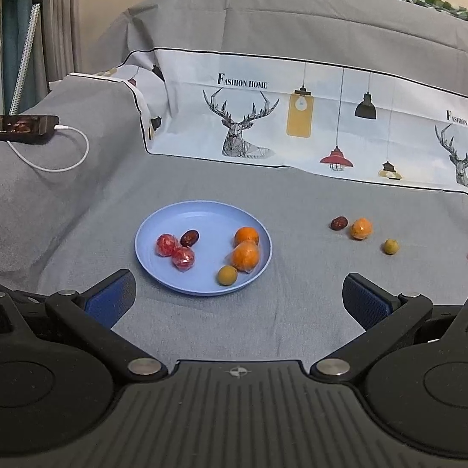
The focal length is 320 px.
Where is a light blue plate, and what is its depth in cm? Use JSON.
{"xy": [157, 267], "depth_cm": 43.2}
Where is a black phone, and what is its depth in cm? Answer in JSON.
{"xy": [14, 128], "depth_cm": 40.1}
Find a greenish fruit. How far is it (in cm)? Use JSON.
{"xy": [228, 276], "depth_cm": 41.5}
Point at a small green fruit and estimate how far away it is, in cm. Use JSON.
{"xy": [391, 247], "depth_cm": 48.7}
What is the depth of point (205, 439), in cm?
3.9
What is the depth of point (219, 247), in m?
0.481
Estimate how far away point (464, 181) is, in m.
0.705
